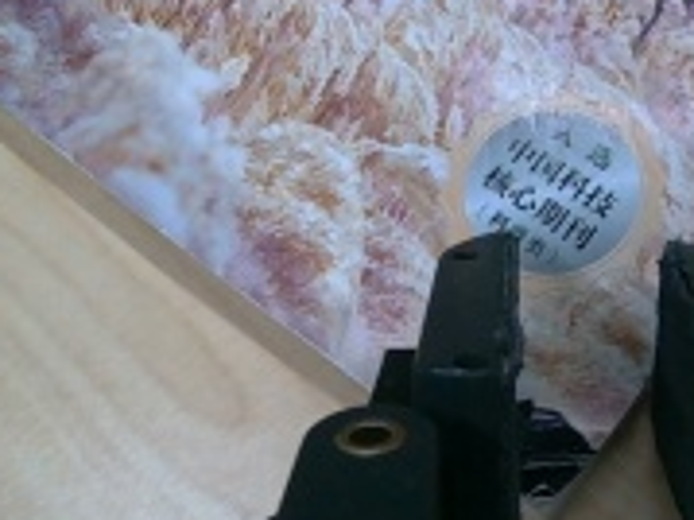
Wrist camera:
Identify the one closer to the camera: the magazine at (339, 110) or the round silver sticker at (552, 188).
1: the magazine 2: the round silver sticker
2
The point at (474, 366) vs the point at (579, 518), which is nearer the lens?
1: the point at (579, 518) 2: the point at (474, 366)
2
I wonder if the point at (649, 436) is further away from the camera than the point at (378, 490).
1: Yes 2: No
1
